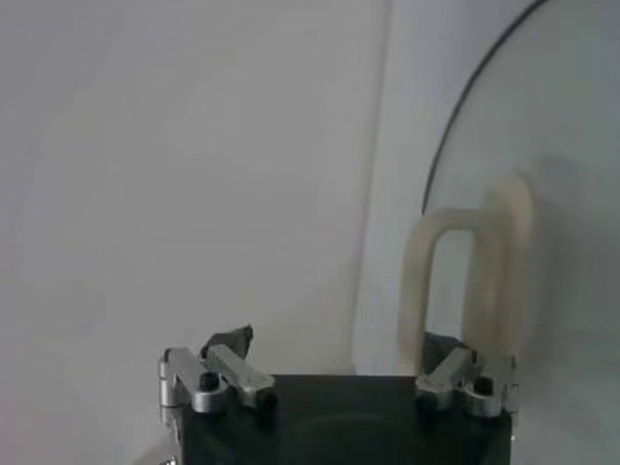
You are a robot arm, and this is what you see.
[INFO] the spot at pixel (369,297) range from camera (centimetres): 45
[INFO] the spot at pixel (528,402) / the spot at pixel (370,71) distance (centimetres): 34
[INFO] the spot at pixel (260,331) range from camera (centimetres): 52
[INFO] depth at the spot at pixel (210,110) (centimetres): 42
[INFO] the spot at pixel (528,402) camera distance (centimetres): 19
